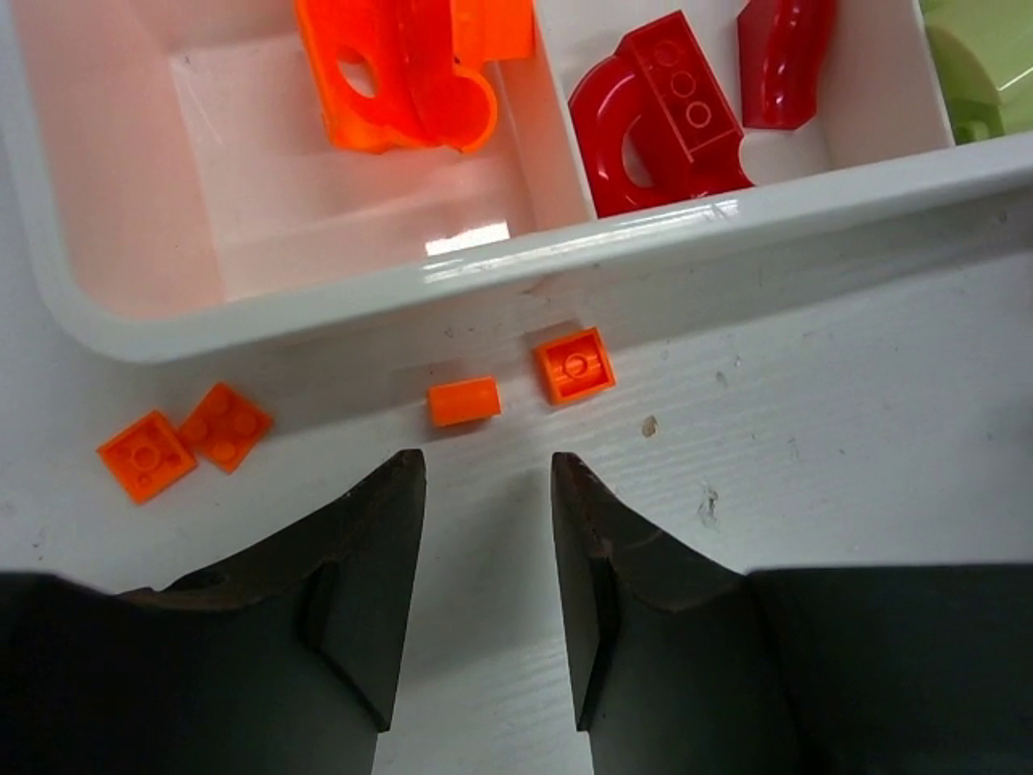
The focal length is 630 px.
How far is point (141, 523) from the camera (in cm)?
14.9
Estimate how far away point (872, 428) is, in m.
0.179
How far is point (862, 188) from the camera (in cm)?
11.1
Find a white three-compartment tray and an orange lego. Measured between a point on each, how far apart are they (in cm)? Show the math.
White three-compartment tray: pixel (199, 222), depth ≈ 14.6 cm
Orange lego: pixel (146, 456), depth ≈ 14.7 cm
Gap across the image ≈ 5.6 cm
Depth gap = 14.7 - 14.6 = 0.1 cm
Distance = √(gap across the image² + depth gap²) = √(5.6² + 0.1²) = 5.6 cm
